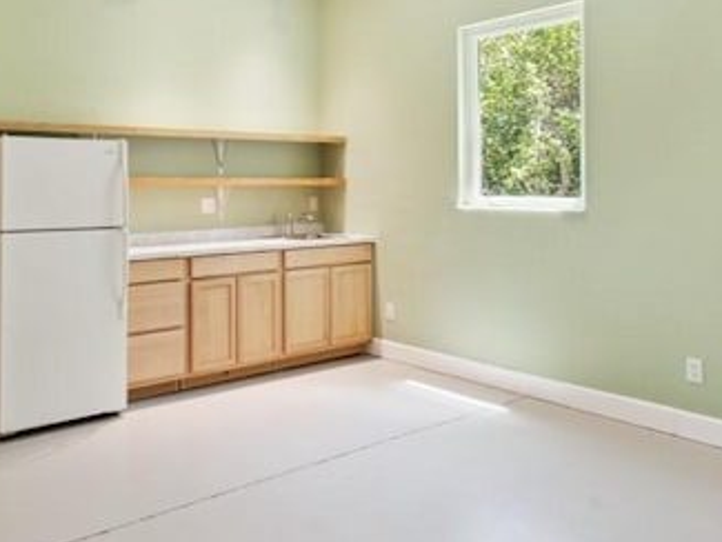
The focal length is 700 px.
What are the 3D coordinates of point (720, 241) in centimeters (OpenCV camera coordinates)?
(178, -17, 381)

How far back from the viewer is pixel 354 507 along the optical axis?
304 cm

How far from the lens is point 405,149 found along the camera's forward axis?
206 inches

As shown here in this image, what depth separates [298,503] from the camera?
305 centimetres

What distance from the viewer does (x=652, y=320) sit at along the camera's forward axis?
161 inches

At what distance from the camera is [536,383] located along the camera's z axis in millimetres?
4631

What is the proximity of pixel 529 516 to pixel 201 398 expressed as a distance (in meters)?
2.20

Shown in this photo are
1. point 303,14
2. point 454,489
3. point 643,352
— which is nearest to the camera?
point 454,489

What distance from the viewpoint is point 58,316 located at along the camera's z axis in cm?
368

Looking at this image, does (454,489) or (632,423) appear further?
(632,423)

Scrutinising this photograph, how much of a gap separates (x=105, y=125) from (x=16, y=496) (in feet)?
8.38

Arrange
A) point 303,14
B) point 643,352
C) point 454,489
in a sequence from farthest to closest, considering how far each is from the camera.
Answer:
1. point 303,14
2. point 643,352
3. point 454,489

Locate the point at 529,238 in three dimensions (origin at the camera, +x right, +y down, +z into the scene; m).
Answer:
(1.04, -0.22, 4.59)

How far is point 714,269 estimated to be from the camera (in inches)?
152

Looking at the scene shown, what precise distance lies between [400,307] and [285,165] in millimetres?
1481

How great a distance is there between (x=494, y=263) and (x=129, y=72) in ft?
9.24

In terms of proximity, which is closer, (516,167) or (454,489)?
(454,489)

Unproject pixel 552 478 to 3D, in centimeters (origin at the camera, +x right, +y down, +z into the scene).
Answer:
(84, 92, 343)

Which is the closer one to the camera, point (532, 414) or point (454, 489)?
point (454, 489)

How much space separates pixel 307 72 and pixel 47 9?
2227 millimetres

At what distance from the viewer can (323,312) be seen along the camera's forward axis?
5193mm

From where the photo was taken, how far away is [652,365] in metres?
4.12

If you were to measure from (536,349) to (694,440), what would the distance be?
0.97 m
